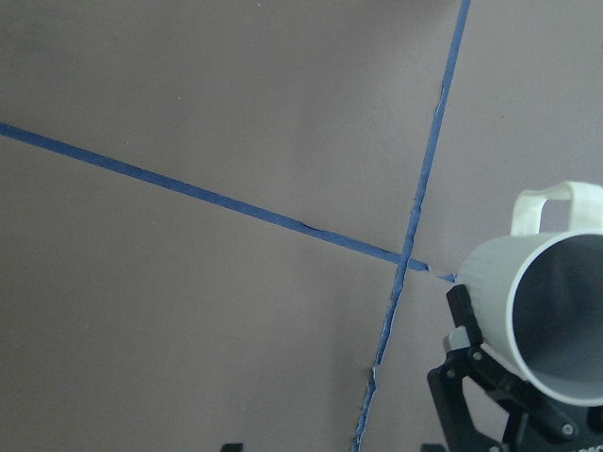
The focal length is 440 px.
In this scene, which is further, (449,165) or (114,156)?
(449,165)

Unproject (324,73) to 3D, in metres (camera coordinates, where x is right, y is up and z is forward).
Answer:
(0.023, 0.154, 0.437)

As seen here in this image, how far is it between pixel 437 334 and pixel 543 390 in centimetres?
21.6

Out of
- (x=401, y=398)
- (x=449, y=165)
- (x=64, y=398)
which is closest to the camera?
(x=64, y=398)

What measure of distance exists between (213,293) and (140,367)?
0.09m

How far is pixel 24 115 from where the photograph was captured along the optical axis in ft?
1.22

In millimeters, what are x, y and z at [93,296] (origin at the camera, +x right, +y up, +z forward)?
(-175, -57, 369)

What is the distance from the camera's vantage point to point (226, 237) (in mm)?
399

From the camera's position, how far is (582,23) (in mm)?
521

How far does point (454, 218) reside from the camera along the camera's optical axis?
1.492ft

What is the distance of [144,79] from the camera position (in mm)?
396

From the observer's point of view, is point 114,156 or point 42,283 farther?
point 114,156

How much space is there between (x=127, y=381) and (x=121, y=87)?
0.26 meters

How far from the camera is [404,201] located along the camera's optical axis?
44.4 centimetres

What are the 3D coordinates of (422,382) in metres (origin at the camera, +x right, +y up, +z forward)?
(0.118, -0.151, 0.429)

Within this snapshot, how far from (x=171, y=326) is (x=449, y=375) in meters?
0.24

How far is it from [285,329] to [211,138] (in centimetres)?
18.8

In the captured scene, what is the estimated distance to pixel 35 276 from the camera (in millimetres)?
360

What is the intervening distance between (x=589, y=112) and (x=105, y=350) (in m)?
0.57

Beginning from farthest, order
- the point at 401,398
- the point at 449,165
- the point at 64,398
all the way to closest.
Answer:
the point at 449,165
the point at 401,398
the point at 64,398

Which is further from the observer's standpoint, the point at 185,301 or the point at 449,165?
the point at 449,165

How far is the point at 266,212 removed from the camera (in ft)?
1.34

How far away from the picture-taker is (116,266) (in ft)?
1.23
